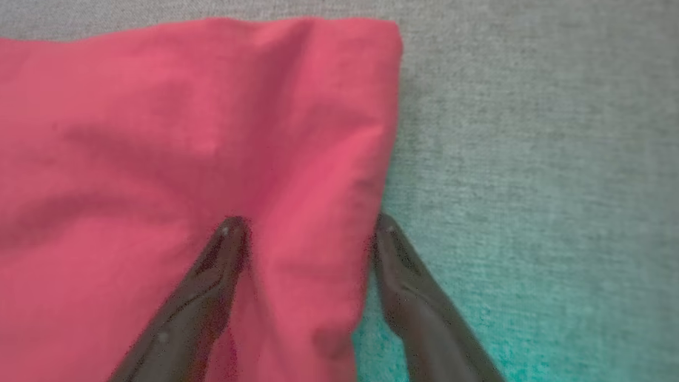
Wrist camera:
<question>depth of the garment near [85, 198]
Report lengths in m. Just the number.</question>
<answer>0.094</answer>
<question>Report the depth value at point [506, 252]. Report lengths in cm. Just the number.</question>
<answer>9.6</answer>
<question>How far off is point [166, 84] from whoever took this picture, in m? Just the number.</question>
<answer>0.095</answer>
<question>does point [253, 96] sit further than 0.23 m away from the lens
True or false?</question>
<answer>false</answer>
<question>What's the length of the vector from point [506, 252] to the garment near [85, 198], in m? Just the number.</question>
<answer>0.113</answer>
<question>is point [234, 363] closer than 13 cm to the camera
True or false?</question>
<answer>true</answer>
